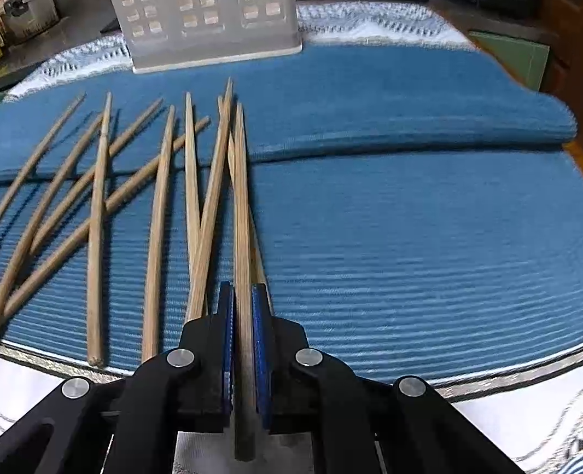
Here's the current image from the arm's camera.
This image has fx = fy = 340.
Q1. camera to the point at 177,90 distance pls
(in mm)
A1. 279

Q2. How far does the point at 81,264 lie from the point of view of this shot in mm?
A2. 173

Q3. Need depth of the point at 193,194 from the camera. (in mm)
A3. 187

